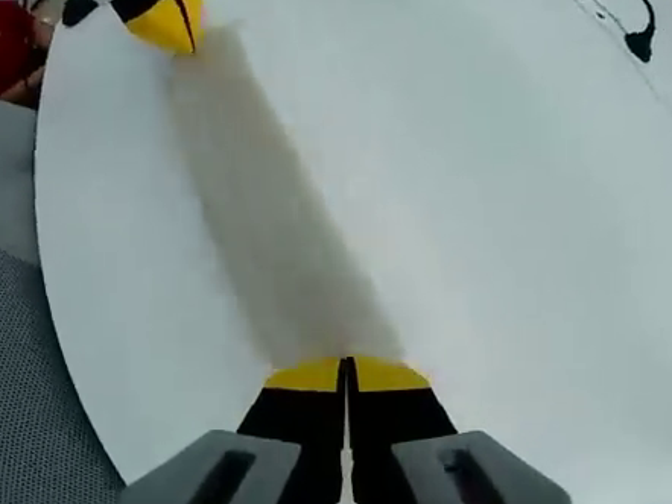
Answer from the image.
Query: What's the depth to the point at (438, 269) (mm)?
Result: 163 mm
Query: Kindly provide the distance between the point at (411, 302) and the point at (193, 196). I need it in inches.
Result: 5.6 in
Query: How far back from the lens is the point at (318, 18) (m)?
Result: 0.195 m
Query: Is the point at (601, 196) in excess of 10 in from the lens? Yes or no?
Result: No
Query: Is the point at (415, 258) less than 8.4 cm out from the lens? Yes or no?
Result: No
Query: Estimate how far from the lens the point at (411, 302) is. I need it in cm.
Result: 16.2 cm
